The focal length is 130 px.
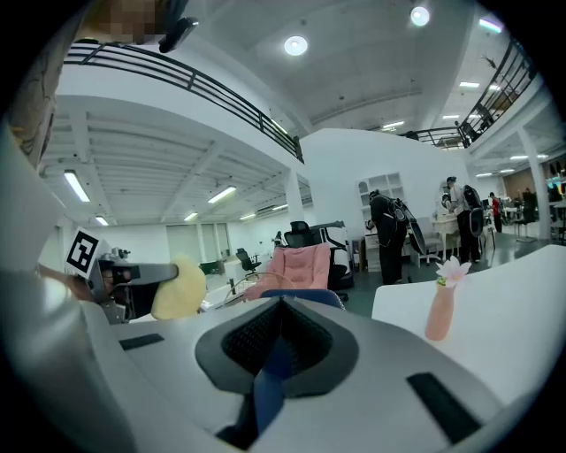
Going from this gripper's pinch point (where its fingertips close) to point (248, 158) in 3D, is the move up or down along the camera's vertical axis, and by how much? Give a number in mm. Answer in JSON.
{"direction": "up", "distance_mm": 1432}

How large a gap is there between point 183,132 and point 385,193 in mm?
3674

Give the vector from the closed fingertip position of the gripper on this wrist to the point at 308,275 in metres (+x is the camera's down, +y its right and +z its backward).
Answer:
(0.393, 0.242, -1.134)

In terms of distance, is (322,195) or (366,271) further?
(322,195)

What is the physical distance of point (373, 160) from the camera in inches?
96.53

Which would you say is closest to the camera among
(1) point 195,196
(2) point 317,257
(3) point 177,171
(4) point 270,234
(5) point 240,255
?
(2) point 317,257

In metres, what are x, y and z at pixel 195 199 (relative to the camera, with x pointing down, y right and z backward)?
(-0.914, -2.701, -3.574)

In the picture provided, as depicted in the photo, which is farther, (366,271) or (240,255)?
(240,255)

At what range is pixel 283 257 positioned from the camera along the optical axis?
1.486m

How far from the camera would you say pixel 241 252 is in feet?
14.161

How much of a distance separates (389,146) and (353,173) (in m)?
1.103

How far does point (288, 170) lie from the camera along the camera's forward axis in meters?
2.703

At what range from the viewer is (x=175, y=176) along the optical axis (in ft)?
7.271

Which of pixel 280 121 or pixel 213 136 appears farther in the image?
pixel 280 121

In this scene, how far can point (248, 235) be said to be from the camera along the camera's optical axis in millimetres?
6103

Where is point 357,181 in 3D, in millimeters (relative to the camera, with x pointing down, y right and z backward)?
(-1040, 1608, -2601)

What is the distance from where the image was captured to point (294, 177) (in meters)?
2.778

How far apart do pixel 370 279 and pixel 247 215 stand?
5.101 m

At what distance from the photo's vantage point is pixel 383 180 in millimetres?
2347

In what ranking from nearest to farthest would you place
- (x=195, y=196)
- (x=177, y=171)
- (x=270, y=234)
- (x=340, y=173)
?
(x=177, y=171) → (x=340, y=173) → (x=195, y=196) → (x=270, y=234)

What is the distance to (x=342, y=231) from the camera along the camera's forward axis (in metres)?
2.016

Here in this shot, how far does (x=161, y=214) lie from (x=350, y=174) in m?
6.228

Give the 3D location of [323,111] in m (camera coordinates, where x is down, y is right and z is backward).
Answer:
(-5.175, 1.730, -4.619)

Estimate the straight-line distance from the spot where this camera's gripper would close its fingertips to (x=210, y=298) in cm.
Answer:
147.2

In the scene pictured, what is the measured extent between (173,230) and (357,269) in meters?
6.463

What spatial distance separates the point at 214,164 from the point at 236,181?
0.985 metres

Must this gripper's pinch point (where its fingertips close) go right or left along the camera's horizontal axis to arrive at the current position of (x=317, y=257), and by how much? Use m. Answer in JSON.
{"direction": "right", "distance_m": 0.326}
